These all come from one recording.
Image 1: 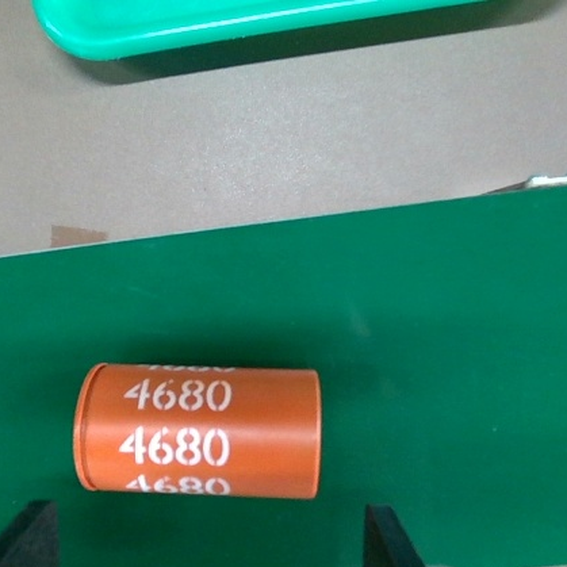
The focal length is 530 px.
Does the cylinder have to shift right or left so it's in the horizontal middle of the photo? Right.
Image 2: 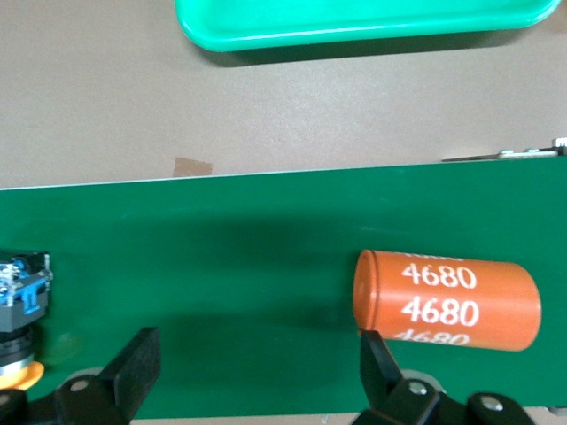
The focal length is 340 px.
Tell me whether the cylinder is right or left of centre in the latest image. Right.
